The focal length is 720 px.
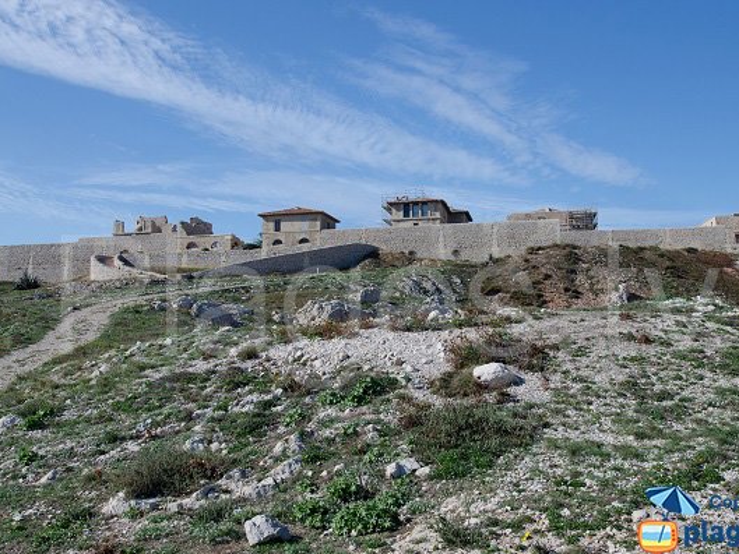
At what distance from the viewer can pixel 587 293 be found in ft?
142

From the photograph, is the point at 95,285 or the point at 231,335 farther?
the point at 95,285

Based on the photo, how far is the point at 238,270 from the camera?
58.1 meters

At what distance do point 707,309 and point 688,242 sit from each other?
115 feet

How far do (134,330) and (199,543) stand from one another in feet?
77.6

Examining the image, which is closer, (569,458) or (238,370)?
(569,458)

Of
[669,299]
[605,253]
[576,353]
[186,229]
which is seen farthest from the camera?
[186,229]

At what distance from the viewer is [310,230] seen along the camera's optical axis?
73404 millimetres

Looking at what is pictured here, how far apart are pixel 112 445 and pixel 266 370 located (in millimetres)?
4859

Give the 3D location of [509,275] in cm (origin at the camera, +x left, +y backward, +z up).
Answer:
(-924, -4712, 9)

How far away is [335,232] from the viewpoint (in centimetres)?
6828

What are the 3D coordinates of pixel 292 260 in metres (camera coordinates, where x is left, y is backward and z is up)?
(6.35, -59.38, 1.39)

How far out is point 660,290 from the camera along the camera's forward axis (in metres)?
42.5

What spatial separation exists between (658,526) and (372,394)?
26.3 feet

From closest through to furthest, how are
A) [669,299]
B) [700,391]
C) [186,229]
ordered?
1. [700,391]
2. [669,299]
3. [186,229]

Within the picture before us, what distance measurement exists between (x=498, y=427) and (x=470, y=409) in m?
1.07

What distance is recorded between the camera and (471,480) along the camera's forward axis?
483 inches

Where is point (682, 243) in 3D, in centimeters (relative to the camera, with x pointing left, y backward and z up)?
(-2632, -5958, 282)

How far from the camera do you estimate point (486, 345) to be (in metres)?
19.6

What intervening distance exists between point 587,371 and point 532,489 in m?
7.09

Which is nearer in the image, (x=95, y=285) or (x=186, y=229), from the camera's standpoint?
(x=95, y=285)

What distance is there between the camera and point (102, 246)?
251 feet

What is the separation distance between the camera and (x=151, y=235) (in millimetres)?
77926
